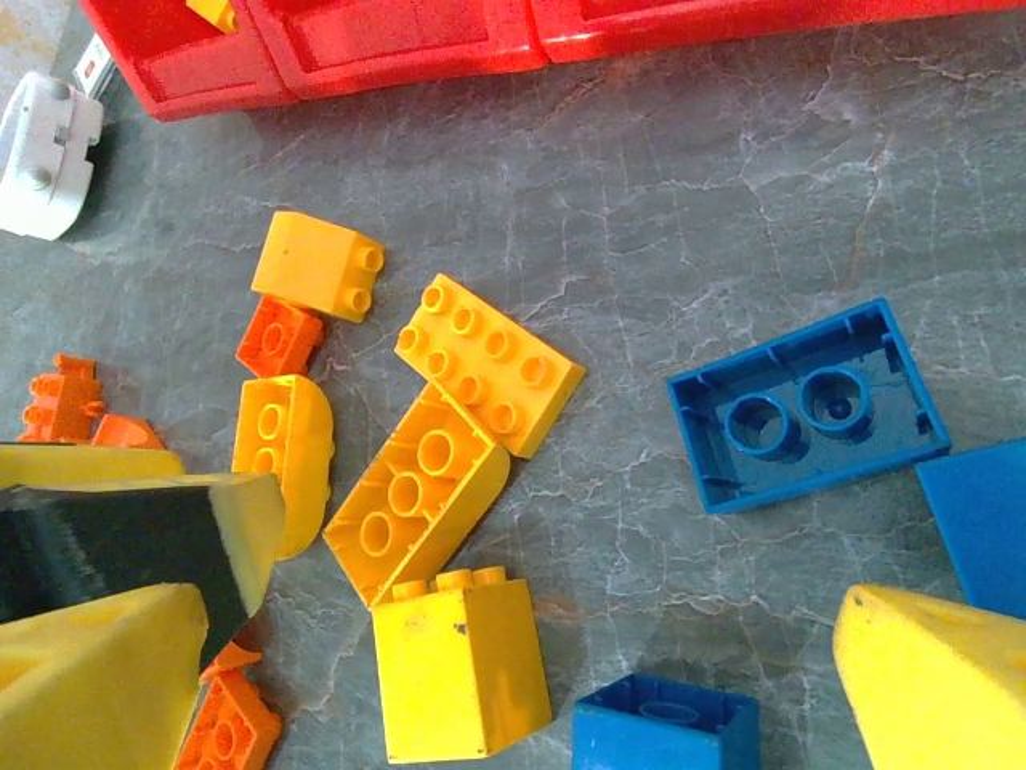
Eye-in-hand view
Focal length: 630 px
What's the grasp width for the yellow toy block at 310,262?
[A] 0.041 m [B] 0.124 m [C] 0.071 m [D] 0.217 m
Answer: A
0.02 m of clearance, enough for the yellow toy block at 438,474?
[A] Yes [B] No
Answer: B
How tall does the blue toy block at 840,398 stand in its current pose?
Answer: 0.024 m
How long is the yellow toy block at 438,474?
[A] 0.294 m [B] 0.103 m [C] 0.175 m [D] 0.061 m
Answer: D
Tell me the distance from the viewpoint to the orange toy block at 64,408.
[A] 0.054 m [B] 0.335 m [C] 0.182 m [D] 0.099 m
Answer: B
